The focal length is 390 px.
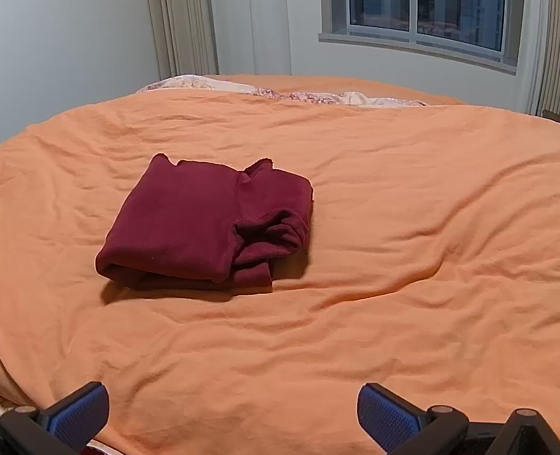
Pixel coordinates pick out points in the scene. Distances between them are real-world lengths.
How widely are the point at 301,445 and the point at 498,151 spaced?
0.641 meters

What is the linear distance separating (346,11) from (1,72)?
2.669m

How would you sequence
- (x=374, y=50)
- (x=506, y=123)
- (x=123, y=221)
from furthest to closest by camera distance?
(x=374, y=50) → (x=506, y=123) → (x=123, y=221)

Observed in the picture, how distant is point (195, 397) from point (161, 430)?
0.143ft

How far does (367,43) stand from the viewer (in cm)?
254.8

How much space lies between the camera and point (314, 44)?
2.661 metres

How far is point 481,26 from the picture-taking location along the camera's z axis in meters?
2.714

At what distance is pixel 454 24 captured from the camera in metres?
2.794

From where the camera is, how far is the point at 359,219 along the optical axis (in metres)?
0.549

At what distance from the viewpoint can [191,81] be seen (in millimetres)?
1047

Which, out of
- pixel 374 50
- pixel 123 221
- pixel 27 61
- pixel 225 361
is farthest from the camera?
pixel 374 50

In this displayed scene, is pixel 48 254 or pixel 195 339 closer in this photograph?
pixel 195 339

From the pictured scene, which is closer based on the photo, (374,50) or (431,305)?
(431,305)

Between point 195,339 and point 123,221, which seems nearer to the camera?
point 195,339

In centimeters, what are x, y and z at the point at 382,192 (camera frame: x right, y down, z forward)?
(16.2, -5.9, 60.7)

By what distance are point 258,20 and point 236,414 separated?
2922 millimetres

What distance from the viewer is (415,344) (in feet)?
1.174

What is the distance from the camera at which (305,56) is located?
2.736 meters

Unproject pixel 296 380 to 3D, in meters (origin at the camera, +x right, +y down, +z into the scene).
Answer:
(0.016, 0.134, 0.324)

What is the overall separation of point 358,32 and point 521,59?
1.383 metres

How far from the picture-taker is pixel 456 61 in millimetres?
2350

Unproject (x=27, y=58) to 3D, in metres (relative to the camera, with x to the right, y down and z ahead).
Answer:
(-1.365, -1.033, 1.720)

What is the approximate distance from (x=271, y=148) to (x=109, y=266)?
40.9 centimetres
